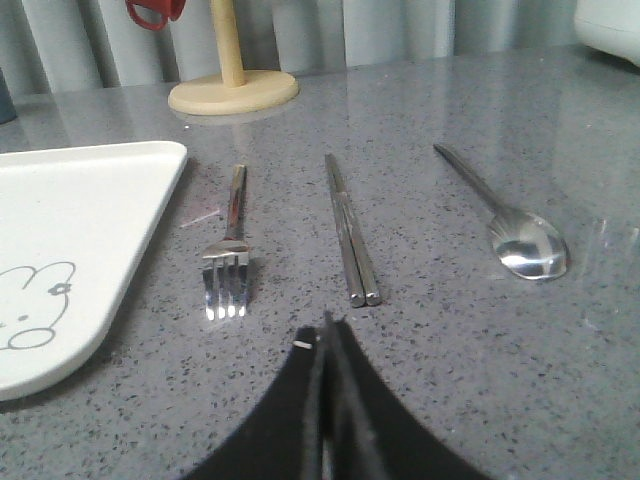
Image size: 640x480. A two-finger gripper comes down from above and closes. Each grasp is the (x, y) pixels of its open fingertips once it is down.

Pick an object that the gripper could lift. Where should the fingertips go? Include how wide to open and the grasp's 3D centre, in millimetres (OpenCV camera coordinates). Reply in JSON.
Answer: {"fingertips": [[183, 274], [271, 269]], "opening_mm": 47, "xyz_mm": [-47, 23, 259]}

